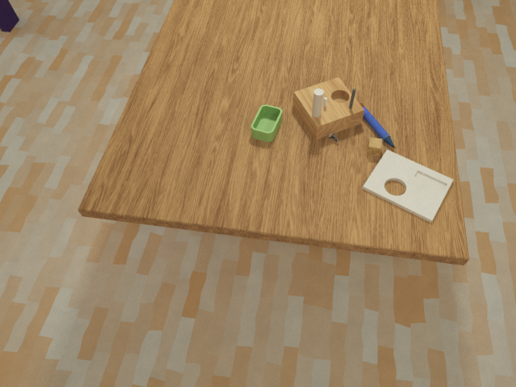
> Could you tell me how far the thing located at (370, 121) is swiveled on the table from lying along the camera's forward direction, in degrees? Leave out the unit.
22
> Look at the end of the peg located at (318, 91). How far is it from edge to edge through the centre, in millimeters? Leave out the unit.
20
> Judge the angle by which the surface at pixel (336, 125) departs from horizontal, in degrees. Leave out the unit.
90
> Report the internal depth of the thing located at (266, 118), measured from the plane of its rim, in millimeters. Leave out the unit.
25
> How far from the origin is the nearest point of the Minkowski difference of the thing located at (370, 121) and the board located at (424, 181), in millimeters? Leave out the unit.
10
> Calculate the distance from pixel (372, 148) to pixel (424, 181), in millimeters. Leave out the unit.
123
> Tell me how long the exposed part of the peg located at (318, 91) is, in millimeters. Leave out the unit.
63
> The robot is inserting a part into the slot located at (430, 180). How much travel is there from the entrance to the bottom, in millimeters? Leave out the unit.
4
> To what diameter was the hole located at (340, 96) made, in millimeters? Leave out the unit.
40
